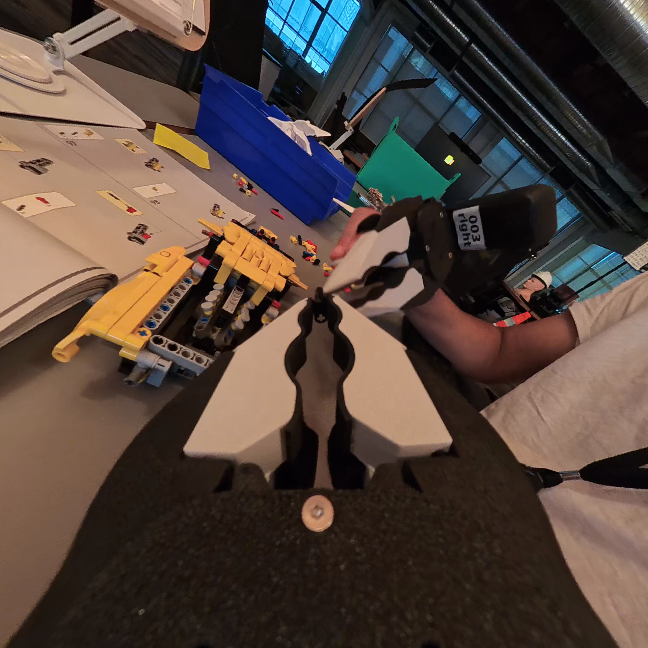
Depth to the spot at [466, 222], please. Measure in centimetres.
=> 25 centimetres
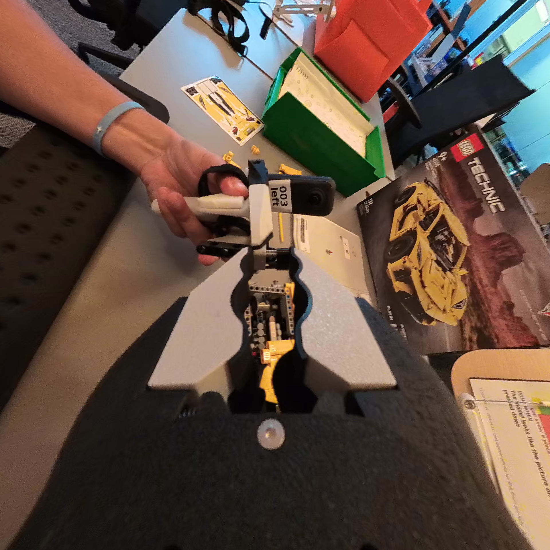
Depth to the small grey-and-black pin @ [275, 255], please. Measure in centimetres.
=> 15 centimetres
